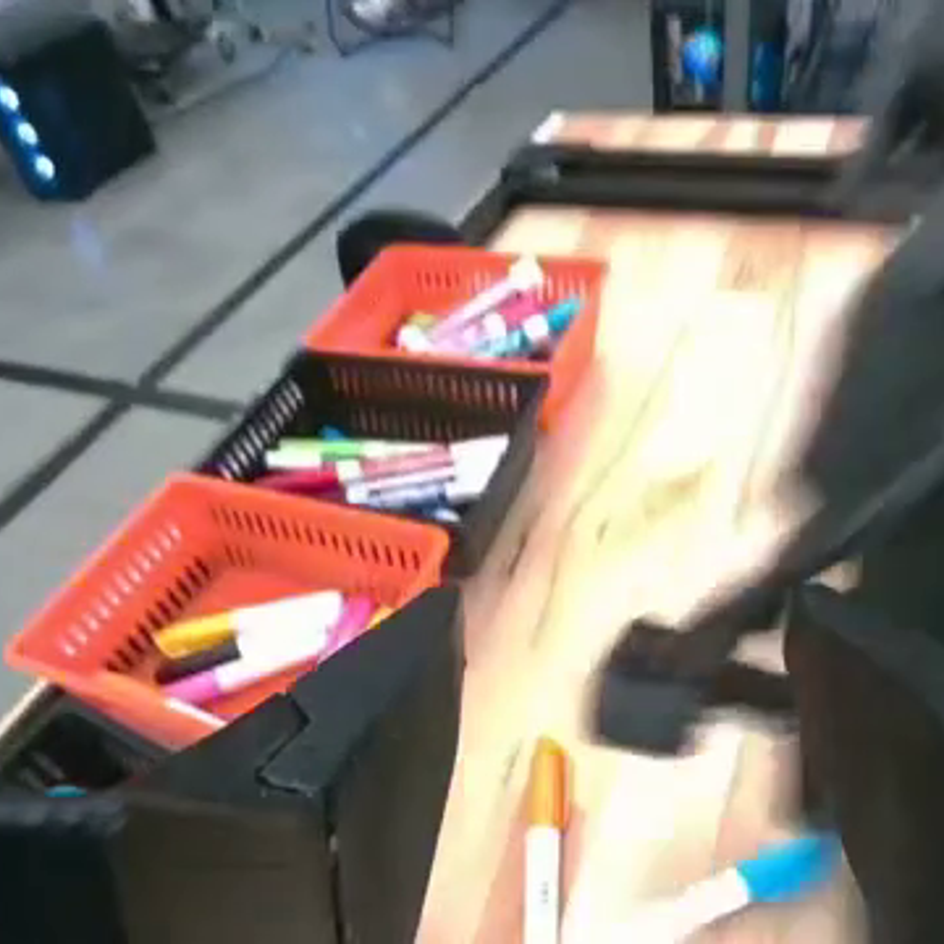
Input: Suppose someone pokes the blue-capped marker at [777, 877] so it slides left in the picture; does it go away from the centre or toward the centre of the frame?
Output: Toward the centre.
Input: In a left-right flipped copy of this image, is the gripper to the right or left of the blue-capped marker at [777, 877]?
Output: Right.
